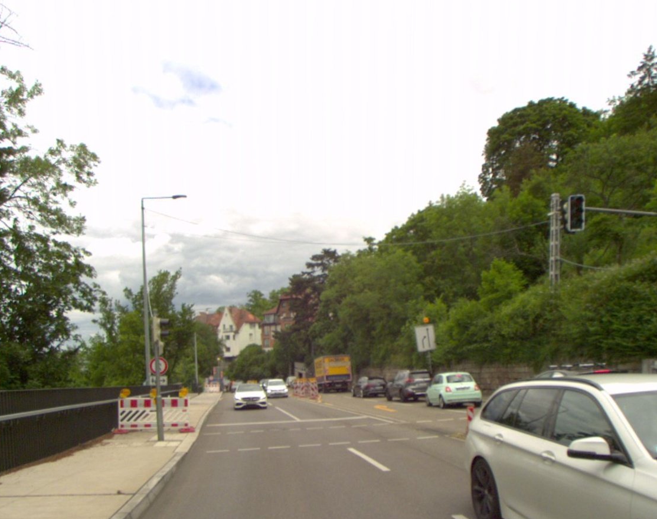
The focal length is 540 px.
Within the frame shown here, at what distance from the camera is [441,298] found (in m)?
39.6

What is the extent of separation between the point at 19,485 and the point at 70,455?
12.3 ft

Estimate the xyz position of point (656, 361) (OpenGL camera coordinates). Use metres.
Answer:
(10.25, -3.20, -16.79)

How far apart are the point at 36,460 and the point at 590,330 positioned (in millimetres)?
17934

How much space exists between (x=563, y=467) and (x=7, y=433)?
8358mm

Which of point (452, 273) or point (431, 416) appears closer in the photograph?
point (431, 416)

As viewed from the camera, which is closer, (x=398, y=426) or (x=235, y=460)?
(x=235, y=460)

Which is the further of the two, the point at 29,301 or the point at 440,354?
the point at 440,354

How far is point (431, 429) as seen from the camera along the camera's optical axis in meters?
14.8

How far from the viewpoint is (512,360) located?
24914mm

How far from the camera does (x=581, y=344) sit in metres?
20.3

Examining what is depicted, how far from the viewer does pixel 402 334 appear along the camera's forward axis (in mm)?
46095

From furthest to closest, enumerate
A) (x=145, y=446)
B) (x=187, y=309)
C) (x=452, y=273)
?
1. (x=452, y=273)
2. (x=187, y=309)
3. (x=145, y=446)

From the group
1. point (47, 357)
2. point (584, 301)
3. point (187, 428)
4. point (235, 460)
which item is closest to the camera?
point (235, 460)

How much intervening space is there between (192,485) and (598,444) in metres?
6.19

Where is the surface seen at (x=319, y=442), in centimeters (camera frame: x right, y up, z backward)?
(-24, -464, -1319)

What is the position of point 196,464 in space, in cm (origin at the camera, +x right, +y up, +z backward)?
(-278, -421, -1050)

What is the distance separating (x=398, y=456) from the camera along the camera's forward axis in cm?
1032

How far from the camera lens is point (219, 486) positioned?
814 centimetres

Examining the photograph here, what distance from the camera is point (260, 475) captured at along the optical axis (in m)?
8.88

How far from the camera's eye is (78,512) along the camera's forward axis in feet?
19.5

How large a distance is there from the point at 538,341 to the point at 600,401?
20.1 m

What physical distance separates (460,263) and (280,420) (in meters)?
31.6
